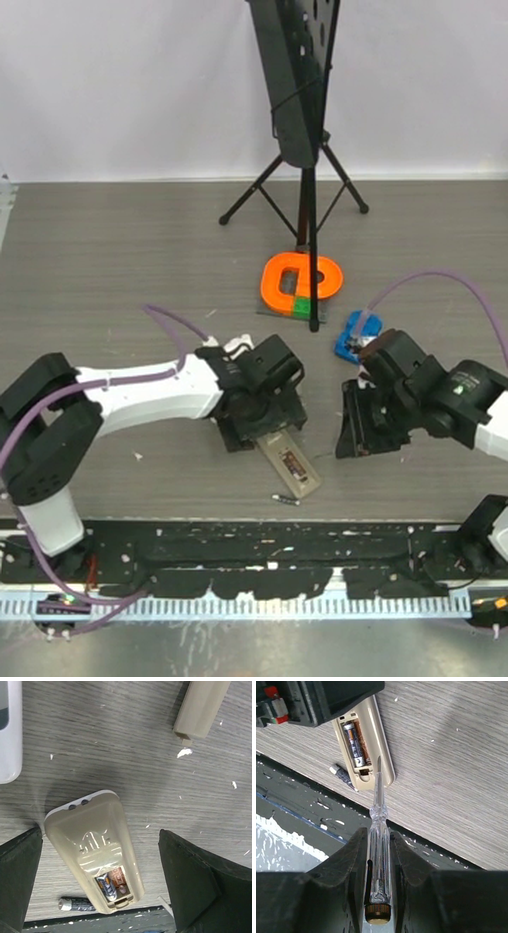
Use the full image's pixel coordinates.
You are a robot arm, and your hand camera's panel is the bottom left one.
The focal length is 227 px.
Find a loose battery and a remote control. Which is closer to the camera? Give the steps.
Loose battery: pixel (76, 905), depth ≈ 20.8 cm
Remote control: pixel (96, 849), depth ≈ 14.0 cm
Compare the depths: 14.0 < 20.8
Answer: remote control
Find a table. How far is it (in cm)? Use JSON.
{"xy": [248, 744], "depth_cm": 15.6}
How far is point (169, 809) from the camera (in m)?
0.174
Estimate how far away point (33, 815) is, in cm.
14.1
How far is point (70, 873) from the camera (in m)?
0.189
